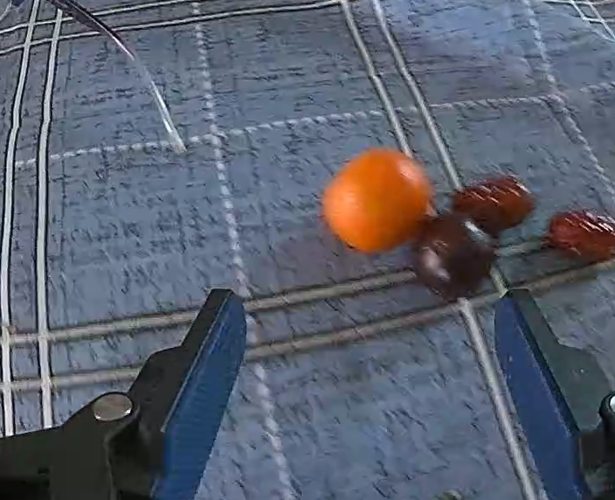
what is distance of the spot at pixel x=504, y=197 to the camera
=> 0.18 m.
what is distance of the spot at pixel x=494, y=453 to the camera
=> 0.16 m.
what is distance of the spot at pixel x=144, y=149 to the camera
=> 0.20 m.
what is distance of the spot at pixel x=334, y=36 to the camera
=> 0.23 m.
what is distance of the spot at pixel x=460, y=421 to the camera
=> 0.16 m.
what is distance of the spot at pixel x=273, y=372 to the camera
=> 0.16 m.
